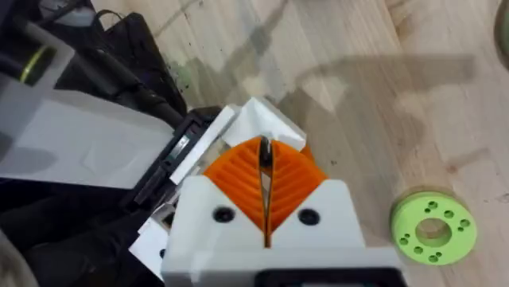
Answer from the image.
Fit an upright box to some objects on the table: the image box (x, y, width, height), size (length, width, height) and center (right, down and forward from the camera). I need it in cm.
1. green round disc: [391, 191, 86, 74]; [8.7, 8.3, 2.2]; [20.4, 9.5, 33.8] cm

